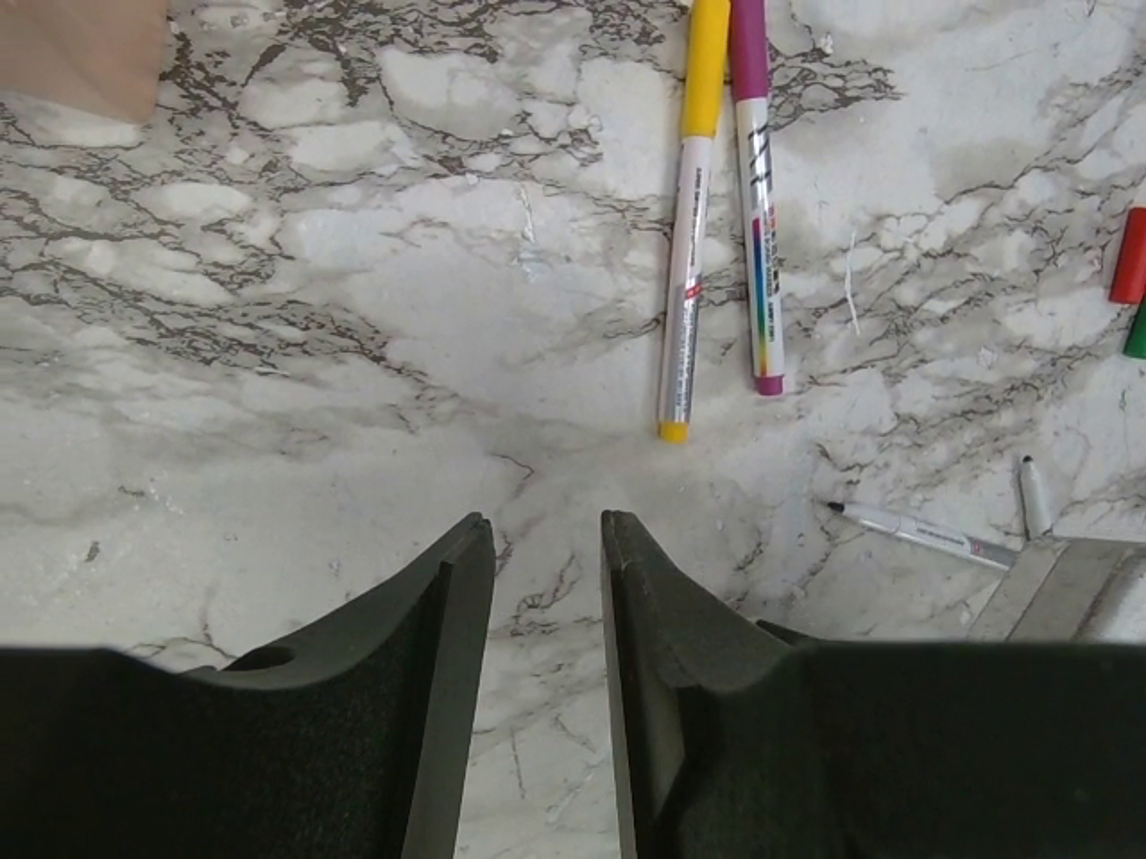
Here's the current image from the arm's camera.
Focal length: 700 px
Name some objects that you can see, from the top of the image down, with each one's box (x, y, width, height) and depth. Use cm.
1. yellow marker: [659, 0, 72, 444]; 22.5 cm
2. purple marker: [731, 0, 53, 395]; 22.1 cm
3. beige box: [0, 0, 168, 122]; 16.6 cm
4. white marker: [1019, 455, 34, 84]; 32.8 cm
5. white marker: [827, 503, 190, 68]; 30.4 cm

